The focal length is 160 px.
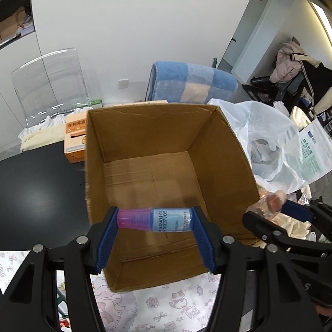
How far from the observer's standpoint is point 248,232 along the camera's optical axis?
0.263 meters

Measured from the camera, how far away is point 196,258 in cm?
26.9

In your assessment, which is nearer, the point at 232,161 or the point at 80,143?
the point at 232,161

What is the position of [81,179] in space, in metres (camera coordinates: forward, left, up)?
(0.396, 0.238, -0.037)

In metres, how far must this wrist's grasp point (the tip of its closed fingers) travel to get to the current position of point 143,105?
0.203

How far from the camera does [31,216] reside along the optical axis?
1.026 ft

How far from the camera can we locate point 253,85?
2.087 metres

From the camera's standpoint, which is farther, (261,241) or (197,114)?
(197,114)

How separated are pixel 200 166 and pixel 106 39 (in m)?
0.961

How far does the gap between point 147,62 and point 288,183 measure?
1.156m

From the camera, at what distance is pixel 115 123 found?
0.290 meters

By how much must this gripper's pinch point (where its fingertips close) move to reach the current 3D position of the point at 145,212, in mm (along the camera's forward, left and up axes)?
(-20, 5, 3)

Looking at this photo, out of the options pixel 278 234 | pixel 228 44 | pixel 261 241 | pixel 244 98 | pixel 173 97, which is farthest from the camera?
pixel 244 98

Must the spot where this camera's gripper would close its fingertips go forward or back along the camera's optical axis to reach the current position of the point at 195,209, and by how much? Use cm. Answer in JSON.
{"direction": "back", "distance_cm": 1.9}

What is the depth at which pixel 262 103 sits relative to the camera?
456 millimetres

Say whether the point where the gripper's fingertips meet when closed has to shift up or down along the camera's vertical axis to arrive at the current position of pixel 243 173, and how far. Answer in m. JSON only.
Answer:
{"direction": "up", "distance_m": 0.023}

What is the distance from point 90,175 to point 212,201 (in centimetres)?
31.1

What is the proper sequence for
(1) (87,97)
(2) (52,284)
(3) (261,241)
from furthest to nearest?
(1) (87,97) > (3) (261,241) > (2) (52,284)

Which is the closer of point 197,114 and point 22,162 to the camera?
point 197,114

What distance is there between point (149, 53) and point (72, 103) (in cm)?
64.7

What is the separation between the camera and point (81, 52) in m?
0.698

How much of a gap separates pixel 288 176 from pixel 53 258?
1.943ft

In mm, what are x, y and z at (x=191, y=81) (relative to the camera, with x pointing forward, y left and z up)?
(595, -113, 360)

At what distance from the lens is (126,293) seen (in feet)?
0.973

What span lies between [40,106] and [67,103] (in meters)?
0.183

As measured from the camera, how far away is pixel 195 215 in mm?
105

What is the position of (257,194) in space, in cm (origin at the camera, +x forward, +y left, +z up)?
(24.9, -16.8, -5.1)
